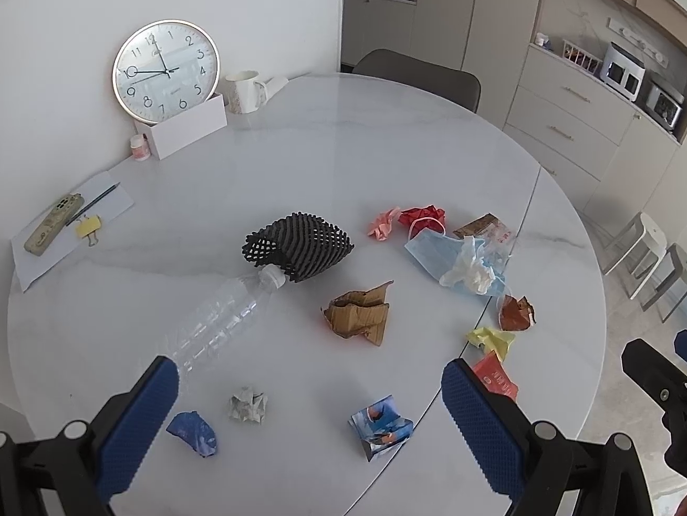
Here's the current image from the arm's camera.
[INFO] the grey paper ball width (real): 4.0 cm
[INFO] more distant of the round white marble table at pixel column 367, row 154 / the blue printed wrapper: the round white marble table
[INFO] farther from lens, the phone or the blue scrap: the phone
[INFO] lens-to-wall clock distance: 56.1 cm
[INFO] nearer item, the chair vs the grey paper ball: the grey paper ball
